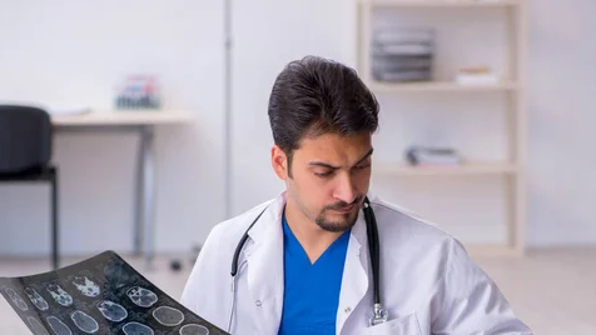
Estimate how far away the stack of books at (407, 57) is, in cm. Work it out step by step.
Endpoints: (371, 54), (434, 54)
Physical span ≈ 34.9 cm
Span in the image = 434 - 371 = 63 px
Focal length ≈ 1480 px
Distance from the camera = focal length · physical span / span in the image = 1480 · 34.9 / 63 = 819.9 cm
